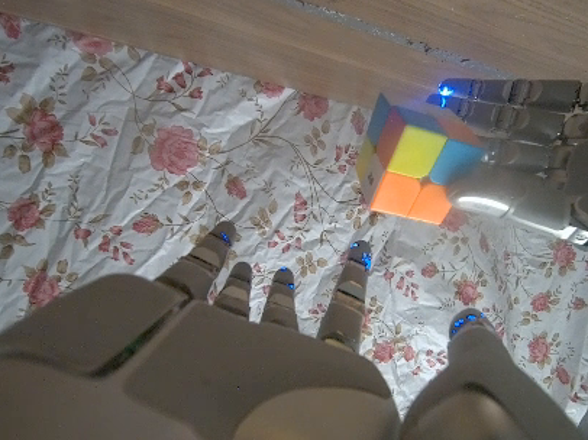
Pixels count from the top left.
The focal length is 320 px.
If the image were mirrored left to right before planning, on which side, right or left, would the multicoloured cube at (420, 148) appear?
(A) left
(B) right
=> A
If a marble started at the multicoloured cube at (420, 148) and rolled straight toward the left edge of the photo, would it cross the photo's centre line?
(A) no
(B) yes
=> B
